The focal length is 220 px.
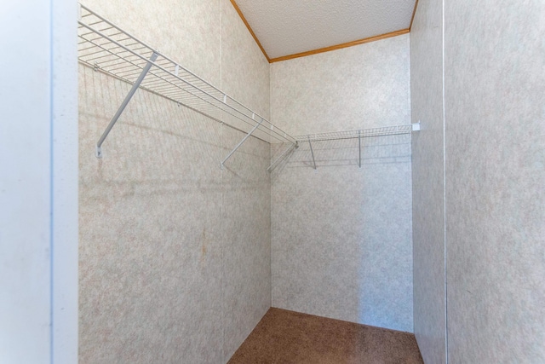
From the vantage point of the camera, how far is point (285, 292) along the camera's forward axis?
6.83 ft

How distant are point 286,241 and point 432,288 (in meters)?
1.17

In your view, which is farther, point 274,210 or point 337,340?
point 274,210

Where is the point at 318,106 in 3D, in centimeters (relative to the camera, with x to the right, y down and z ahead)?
(43, -71, 202)

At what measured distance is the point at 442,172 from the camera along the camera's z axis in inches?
42.3

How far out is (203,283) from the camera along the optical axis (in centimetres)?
121

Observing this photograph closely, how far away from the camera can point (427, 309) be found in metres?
1.30

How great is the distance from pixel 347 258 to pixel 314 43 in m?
1.94

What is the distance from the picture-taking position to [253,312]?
1.77m

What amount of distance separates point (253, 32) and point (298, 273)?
2.17 metres

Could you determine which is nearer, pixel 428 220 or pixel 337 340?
pixel 428 220

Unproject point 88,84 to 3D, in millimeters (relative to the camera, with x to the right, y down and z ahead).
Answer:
(-591, -313, 694)

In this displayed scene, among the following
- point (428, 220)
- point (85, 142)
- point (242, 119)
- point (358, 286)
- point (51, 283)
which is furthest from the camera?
point (358, 286)

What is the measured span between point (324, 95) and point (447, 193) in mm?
1355

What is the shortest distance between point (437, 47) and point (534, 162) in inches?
36.6

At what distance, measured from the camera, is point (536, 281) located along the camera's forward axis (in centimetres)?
50

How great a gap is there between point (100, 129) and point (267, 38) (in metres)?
1.67

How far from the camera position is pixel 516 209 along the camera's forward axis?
57cm

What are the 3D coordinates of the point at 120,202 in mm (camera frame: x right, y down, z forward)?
(-557, 75, 791)

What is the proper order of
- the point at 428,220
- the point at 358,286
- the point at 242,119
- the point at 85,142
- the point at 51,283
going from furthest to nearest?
1. the point at 358,286
2. the point at 242,119
3. the point at 428,220
4. the point at 85,142
5. the point at 51,283

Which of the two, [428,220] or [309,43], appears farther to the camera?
[309,43]

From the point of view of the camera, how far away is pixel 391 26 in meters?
1.72

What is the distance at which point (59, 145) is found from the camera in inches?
12.2
